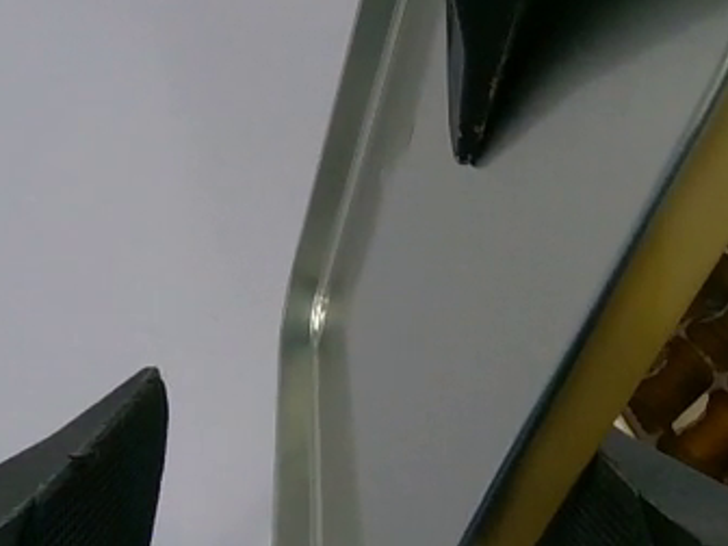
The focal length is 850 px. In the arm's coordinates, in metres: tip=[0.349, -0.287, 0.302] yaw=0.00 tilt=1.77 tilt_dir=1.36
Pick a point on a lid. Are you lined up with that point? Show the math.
Lid: at (482, 306)
Where the gripper would land, going straight down: (426, 461)
Gap right in the picture: about 0.027 m
Gap up in the picture: about 0.008 m
Picture right, in the arm's axes = (cos(yaw), sin(yaw)) = (cos(0.00), sin(0.00)) = (1.000, 0.000)
Picture up, in the arm's axes = (-sin(yaw), cos(yaw)) = (0.000, 1.000)
Move = gap right * picture right + gap up * picture up = 0.027 * (1.000, 0.000) + 0.008 * (0.000, 1.000) = (0.027, 0.008) m
Goal = tip + move = (0.349, -0.287) + (0.027, 0.008) = (0.376, -0.279) m
Length of the move = sqrt(0.027^2 + 0.008^2) = 0.028 m
Lined up (within 0.02 m)? 0.028 >= 0.02, so no
